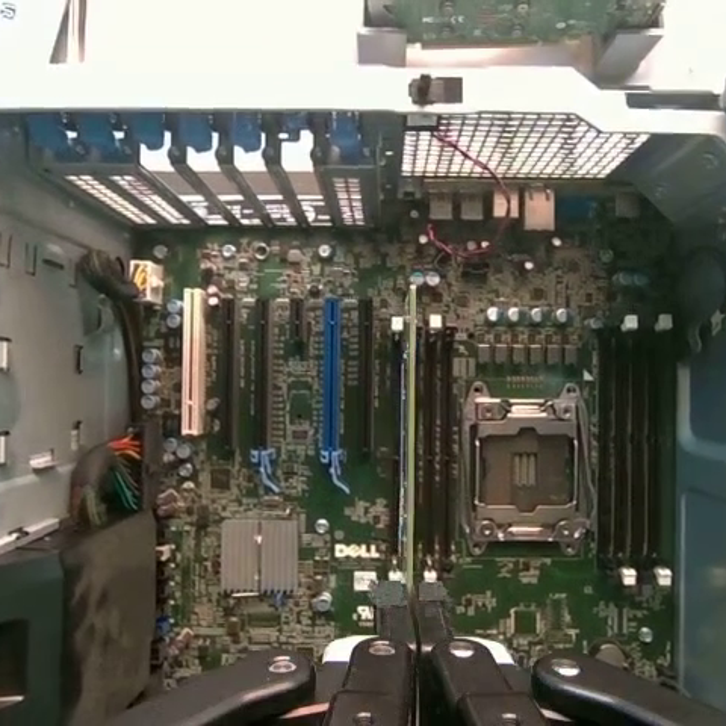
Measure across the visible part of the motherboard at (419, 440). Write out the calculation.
Physical size ≈ 30.4 cm
Edge pixels: (164, 445), (671, 436)
Size in pixels = sqrt((671 - 164)^2 + (445 - 436)^2) = 507 px
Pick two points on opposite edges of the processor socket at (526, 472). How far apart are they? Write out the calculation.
Physical size ≈ 8.4 cm
Edge pixels: (525, 541), (528, 399)
Size in pixels = sqrt((528 - 525)^2 + (541 - 399)^2) = 142 px
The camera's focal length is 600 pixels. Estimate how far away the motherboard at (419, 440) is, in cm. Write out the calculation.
Distance from the camera = focal length * physical size / size in pixels = 600 * 30.4 / 507 = 36.0 cm
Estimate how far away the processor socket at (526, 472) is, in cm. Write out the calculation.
Distance from the camera = focal length * physical size / size in pixels = 600 * 8.4 / 142 = 35.5 cm
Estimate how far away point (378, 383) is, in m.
0.360
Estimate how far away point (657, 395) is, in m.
0.358
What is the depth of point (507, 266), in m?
0.361
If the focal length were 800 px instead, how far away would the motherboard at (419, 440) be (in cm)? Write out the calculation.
Distance from the camera = focal length * physical size / size in pixels = 800 * 30.4 / 507 = 48.0 cm
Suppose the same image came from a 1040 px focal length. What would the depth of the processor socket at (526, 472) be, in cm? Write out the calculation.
Distance from the camera = focal length * physical size / size in pixels = 1040 * 8.4 / 142 = 61.5 cm
